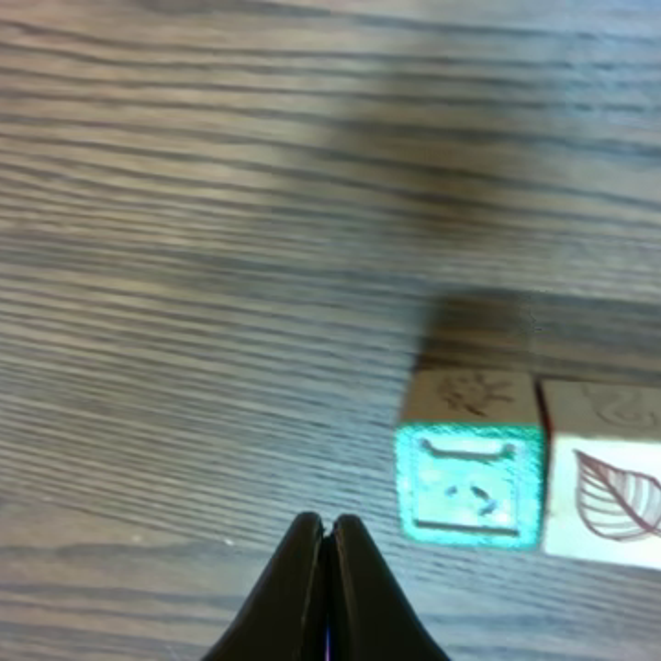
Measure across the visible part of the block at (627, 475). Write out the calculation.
True span ≈ 3.8 cm
Endpoints: (619, 562), (636, 387)
Span in the image = √((636 − 619)² + (562 − 387)²) = 176 px
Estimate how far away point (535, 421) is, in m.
0.120
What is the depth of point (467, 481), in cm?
12.3
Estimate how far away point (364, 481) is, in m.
0.165
